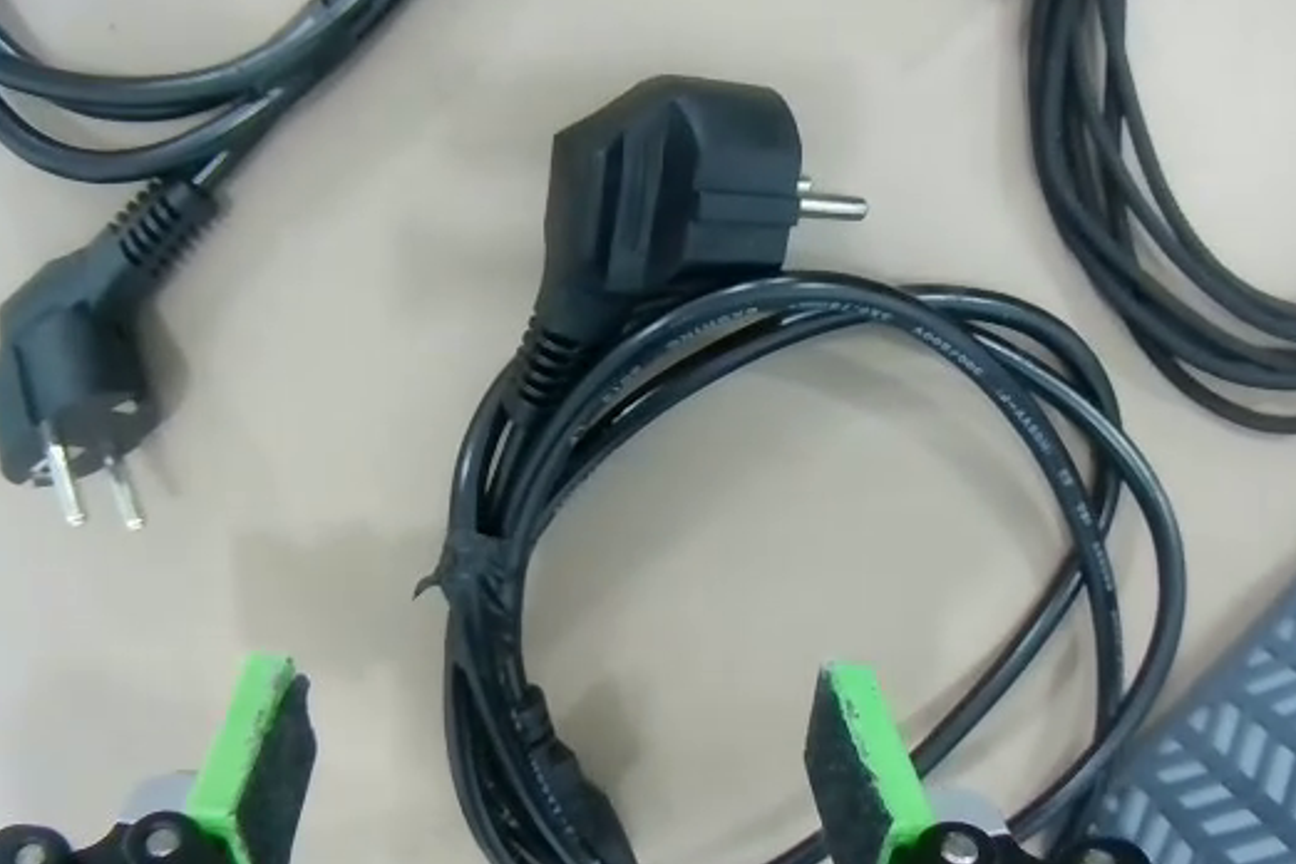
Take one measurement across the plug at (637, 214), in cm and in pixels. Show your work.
True span ≈ 3.4 cm
Endpoints: (582, 120), (684, 293)
Span in pixels = √((684 - 582)² + (293 - 120)²) = 201 px
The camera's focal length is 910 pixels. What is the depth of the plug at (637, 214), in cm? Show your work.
Depth = focal length × true span / span in pixels = 910 × 3.4 / 201 = 15.4 cm
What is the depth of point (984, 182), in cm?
17.7
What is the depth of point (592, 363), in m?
0.152
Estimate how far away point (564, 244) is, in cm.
14.8
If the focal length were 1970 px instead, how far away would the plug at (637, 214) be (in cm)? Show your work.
Depth = focal length × true span / span in pixels = 1970 × 3.4 / 201 = 33.3 cm
